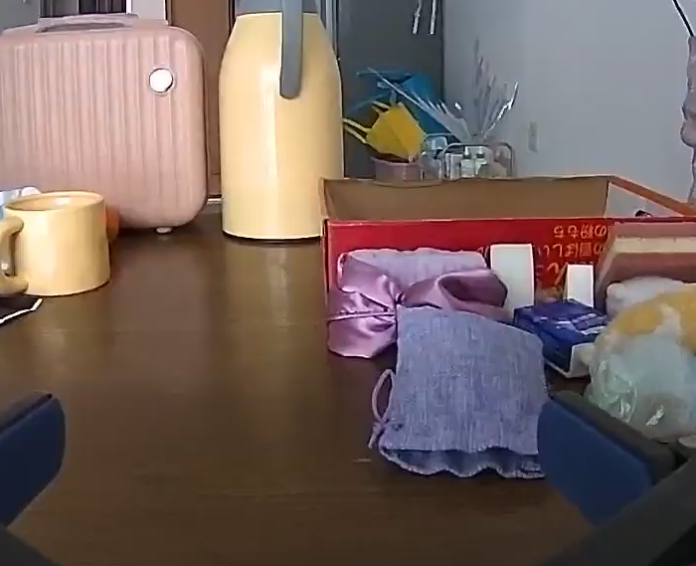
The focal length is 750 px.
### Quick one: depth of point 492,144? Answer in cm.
262.5 cm.

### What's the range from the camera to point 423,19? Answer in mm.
3311 mm from the camera.

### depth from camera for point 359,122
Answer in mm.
Point 359,122 sits about 3287 mm away.

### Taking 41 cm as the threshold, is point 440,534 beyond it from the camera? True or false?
false

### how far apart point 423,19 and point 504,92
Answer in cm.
Close to 97.2 cm.

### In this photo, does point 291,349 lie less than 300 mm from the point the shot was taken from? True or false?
false

